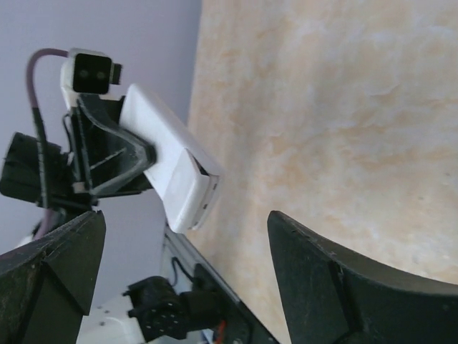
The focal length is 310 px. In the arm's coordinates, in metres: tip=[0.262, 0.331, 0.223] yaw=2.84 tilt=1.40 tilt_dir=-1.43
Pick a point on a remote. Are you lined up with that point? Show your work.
Remote: at (174, 167)
Where the gripper would land if it went straight down: (445, 226)
Gap right in the image ≈ -0.057 m
Gap up in the image ≈ 0.040 m
Image right, in the arm's axes = (cos(yaw), sin(yaw)) = (cos(2.84), sin(2.84)) = (-0.955, 0.297)
Image up, in the arm's axes = (-sin(yaw), cos(yaw)) = (-0.297, -0.955)
Move = gap right × image right + gap up × image up = -0.057 × (-0.955, 0.297) + 0.040 × (-0.297, -0.955) = (0.043, -0.055) m
Target = tip + move = (0.262, 0.331) + (0.043, -0.055) = (0.305, 0.276) m
Length of the move = √(0.043² + (-0.055)²) = 0.070 m
Lined up (within 0.02 m)? 0.070 ≥ 0.02, so no
